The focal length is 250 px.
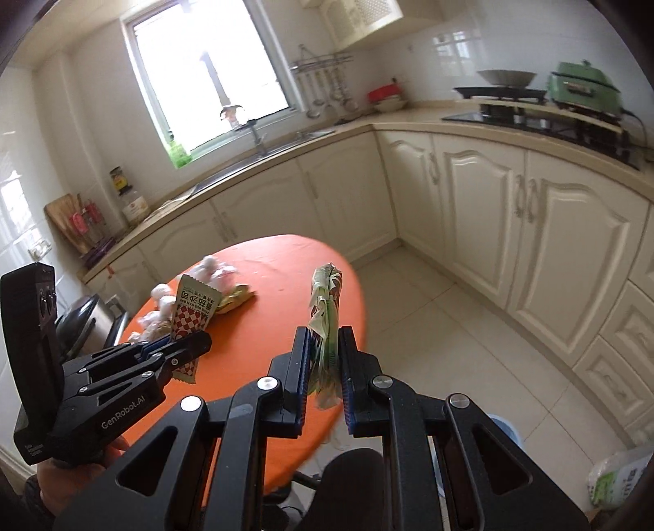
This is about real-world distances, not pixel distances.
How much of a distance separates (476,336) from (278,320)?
94.3cm

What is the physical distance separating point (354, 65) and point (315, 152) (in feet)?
3.27

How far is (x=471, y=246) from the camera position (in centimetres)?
92.8

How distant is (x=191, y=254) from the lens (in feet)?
3.59

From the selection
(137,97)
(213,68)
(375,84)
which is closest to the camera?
(137,97)

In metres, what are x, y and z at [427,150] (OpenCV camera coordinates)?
(0.431, -0.481, 0.878)

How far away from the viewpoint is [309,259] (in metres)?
0.45

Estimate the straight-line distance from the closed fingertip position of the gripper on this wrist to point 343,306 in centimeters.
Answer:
20.7

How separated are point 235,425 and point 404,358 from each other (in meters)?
1.04

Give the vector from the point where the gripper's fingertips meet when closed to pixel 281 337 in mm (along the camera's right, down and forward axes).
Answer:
(-55, 56, 199)

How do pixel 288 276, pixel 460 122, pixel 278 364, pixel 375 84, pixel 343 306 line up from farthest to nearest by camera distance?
1. pixel 375 84
2. pixel 460 122
3. pixel 288 276
4. pixel 343 306
5. pixel 278 364

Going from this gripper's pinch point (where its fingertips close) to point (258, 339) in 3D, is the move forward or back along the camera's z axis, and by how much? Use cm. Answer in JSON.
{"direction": "forward", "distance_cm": 20.8}

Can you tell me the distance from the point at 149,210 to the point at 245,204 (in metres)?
0.79

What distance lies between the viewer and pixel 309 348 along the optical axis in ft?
0.34

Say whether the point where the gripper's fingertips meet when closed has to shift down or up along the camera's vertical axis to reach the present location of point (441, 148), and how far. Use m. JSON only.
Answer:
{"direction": "up", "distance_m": 0.494}

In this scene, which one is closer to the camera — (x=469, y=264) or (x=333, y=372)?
(x=333, y=372)

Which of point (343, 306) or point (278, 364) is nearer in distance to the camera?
point (278, 364)

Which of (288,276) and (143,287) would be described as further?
(143,287)

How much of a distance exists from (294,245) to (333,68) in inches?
62.66

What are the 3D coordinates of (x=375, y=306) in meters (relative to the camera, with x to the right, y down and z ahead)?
(0.271, 0.193, 1.241)

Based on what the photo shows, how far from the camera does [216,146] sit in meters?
1.41

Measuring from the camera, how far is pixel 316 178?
3.785 feet

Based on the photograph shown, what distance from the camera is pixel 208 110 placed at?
133.1 centimetres

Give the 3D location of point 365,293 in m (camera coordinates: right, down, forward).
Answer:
(0.236, 0.131, 1.333)

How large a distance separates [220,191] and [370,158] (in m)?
0.76

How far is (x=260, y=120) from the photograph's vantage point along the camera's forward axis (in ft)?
4.77

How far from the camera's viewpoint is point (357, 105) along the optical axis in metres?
1.53
